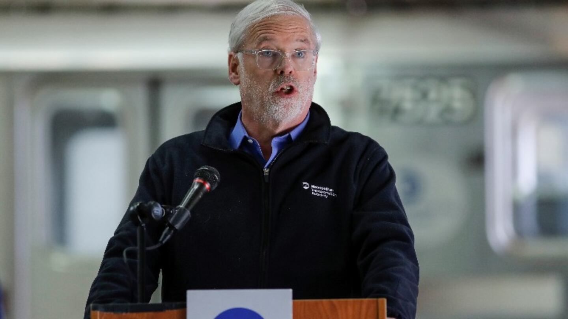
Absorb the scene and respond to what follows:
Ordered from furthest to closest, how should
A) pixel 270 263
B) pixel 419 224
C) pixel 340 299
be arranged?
pixel 419 224, pixel 270 263, pixel 340 299

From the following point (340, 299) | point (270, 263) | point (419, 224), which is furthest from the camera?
point (419, 224)

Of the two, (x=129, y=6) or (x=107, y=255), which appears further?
(x=129, y=6)

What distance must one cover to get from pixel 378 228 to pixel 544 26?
5504 mm

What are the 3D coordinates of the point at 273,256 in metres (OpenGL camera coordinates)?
(-0.03, -0.25, -5.60)

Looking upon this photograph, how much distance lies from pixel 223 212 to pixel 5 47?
554cm

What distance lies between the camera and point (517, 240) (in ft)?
35.1

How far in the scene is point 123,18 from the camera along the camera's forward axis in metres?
11.0

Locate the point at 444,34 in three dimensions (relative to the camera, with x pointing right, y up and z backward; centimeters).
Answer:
(79, 62, -1081)

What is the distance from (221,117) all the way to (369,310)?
1814 mm

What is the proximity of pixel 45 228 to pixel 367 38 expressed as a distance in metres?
1.88

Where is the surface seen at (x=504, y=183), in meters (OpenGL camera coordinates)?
(1.08, -0.12, -10.72)

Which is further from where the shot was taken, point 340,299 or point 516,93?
point 516,93

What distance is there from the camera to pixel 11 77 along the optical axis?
11172 mm

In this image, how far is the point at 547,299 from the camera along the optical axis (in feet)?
34.2

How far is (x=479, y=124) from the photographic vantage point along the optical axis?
10.8 m

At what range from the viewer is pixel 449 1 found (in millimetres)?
10836

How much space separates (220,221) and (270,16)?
0.59 meters

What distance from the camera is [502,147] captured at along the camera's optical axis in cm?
1078

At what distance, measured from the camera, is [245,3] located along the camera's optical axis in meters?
11.0

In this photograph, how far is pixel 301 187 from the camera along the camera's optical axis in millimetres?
5695

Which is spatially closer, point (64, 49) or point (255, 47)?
point (255, 47)

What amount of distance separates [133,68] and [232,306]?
677 cm
